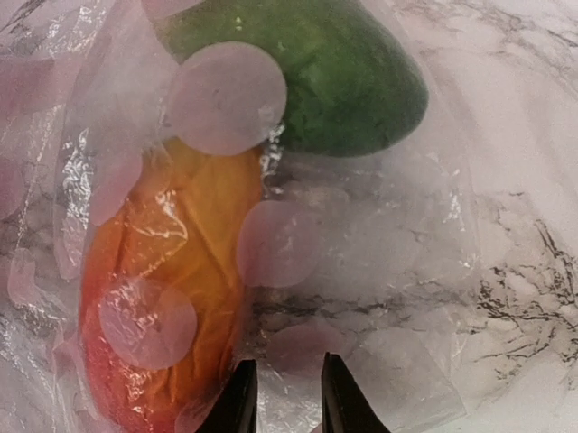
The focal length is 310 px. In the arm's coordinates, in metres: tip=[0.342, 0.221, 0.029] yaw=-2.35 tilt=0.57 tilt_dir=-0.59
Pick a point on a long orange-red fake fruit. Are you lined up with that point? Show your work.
Long orange-red fake fruit: pixel (173, 234)
Spot straight below the gripper: (293, 351)
Offset right in the picture ~ -0.024 m
Offset up in the picture ~ 0.044 m
Picture right, in the arm's axes = (cos(yaw), sin(yaw)) = (cos(-2.35), sin(-2.35)) = (-0.703, -0.711)
Picture up, in the arm's axes = (-sin(yaw), cos(yaw)) = (0.711, -0.703)
Move = offset right * picture right + offset up * picture up = -0.024 * (-0.703, -0.711) + 0.044 * (0.711, -0.703) = (0.048, -0.014) m
Goal = tip + move = (0.342, 0.221) + (0.048, -0.014) = (0.390, 0.207) m
Distance to move = sqrt(0.048**2 + (-0.014)**2) = 0.050 m
Lined up (within 0.02 m)? 0.050 >= 0.02, so no
